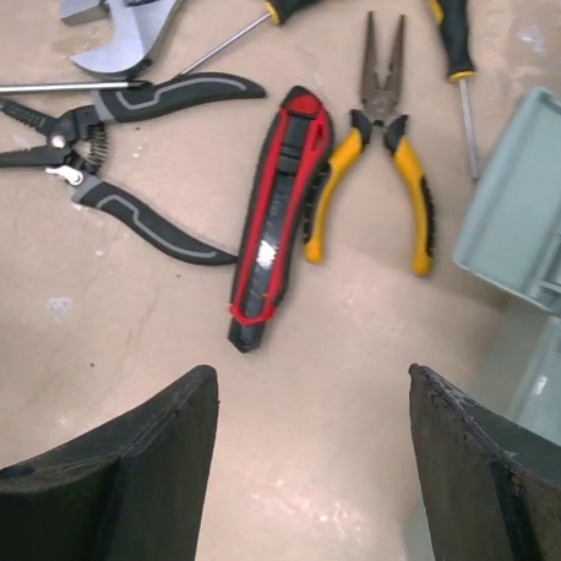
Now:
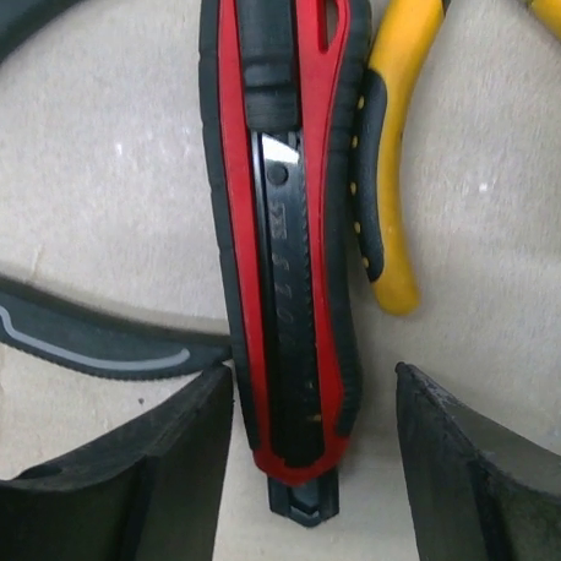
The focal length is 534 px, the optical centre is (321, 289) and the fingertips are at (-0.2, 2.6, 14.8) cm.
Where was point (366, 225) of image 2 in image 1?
[310, 221]
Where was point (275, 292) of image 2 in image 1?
[264, 236]
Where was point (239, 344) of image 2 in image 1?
[241, 254]
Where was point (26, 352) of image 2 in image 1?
[137, 233]
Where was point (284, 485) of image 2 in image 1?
[239, 325]
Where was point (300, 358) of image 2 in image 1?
[265, 267]
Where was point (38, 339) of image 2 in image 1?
[147, 228]
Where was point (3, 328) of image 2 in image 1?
[132, 218]
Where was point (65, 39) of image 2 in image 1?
[208, 111]
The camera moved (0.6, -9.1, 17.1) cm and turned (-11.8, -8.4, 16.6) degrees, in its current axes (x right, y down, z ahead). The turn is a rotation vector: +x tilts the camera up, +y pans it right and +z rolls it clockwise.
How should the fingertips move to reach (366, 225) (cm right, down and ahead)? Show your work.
Same point in image 1: (310, 221)
Lens distortion: small
Without the rotation = (310, 221) rotated by (11.8, 8.4, -16.6) degrees = (353, 100)
Shift in y = 100 - 225 = -125 px
Pixels from centre = 100 - 289 = -189 px
Depth = (focal length * move down - pixels from centre * move ahead) / shift = (534 * (-9.1) - (-189) * 17.1) / (-125) = (-4859.4 - (-3231.9)) / (-125) = -1627.5 / (-125) = 13.0 cm
Right of the camera = (x - centre x) * depth / focal length = (366 - 321) * 13.0 / 534 = 1.1 cm
Down from the camera = (y - centre y) * depth / focal length = (225 - 289) * 13.0 / 534 = -1.6 cm
Offset = (right, down, depth) - fingertips = (1.1, -1.6, 13.0) - (-0.2, 2.6, 14.8) = (1.3, -4.2, -1.8) cm
Between the fingers? no
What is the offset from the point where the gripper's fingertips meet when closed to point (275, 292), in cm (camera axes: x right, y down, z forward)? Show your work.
Same point in image 1: (264, 236)
Lens distortion: small
Without the rotation = (264, 236) rotated by (11.8, 8.4, -16.6) degrees = (312, 131)
Shift in y = 131 - 292 = -161 px
Pixels from centre = 131 - 289 = -158 px
Depth = (focal length * move down - pixels from centre * move ahead) / shift = (534 * (-9.1) - (-158) * 17.1) / (-161) = (-4859.4 - (-2701.8)) / (-161) = -2157.6 / (-161) = 13.4 cm
Right of the camera = (x - centre x) * depth / focal length = (275 - 321) * 13.4 / 534 = -1.2 cm
Down from the camera = (y - centre y) * depth / focal length = (292 - 289) * 13.4 / 534 = 0.1 cm
Offset = (right, down, depth) - fingertips = (-1.2, 0.1, 13.4) - (-0.2, 2.6, 14.8) = (-1.0, -2.5, -1.4) cm
Between the fingers? no
